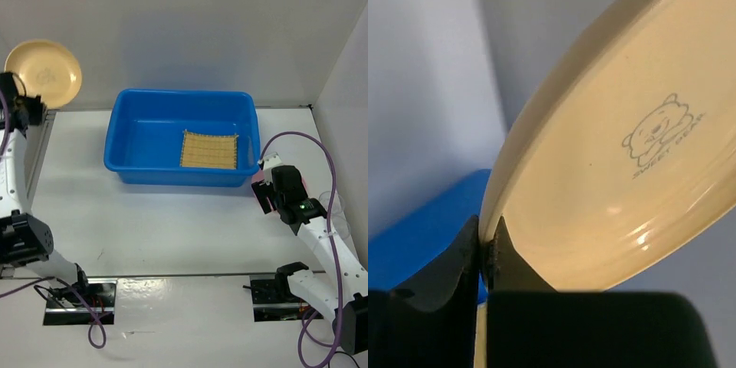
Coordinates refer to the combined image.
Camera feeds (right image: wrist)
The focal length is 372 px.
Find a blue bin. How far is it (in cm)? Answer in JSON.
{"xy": [412, 246], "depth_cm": 42.3}
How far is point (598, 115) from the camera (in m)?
0.140
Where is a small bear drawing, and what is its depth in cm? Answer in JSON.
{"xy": [661, 131], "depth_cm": 17.0}
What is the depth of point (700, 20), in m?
0.128
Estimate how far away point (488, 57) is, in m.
0.555
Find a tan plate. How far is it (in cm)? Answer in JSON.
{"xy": [671, 62], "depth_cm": 13.8}
